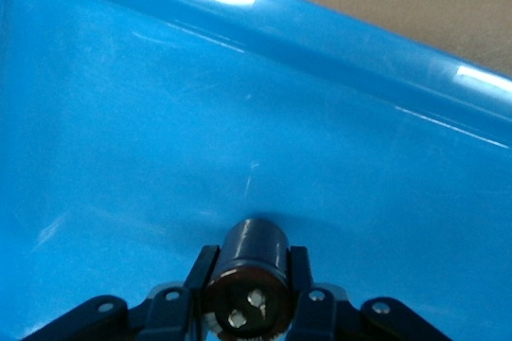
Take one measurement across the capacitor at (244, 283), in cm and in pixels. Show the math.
Real size ≈ 2.8 cm
Endpoints: (208, 283), (288, 283)
Size in the image = 288 - 208 = 80 px
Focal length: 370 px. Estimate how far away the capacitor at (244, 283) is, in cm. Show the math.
Depth = focal length × real size / size in the image = 370 × 2.8 / 80 = 12.9 cm
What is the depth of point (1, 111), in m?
0.164
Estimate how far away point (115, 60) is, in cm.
15.6
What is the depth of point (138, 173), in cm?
17.1
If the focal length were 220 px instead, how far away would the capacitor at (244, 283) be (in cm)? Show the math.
Depth = focal length × real size / size in the image = 220 × 2.8 / 80 = 7.7 cm
